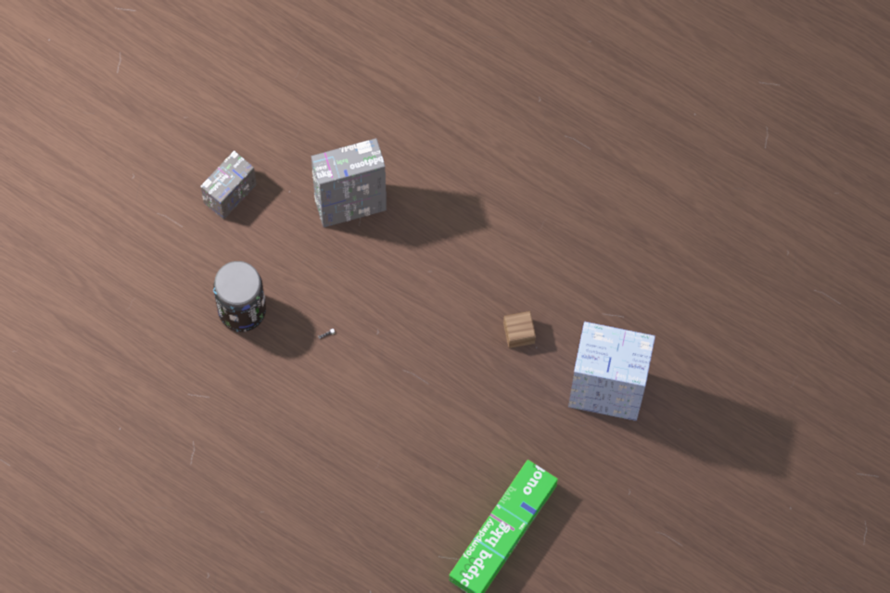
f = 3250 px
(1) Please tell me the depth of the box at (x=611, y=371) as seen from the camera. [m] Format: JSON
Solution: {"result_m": 4.04}
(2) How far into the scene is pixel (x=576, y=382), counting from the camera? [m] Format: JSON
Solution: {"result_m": 4.08}
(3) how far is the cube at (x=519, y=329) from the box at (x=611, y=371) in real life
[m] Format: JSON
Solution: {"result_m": 0.20}
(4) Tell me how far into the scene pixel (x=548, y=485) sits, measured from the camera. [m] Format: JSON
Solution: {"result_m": 4.13}
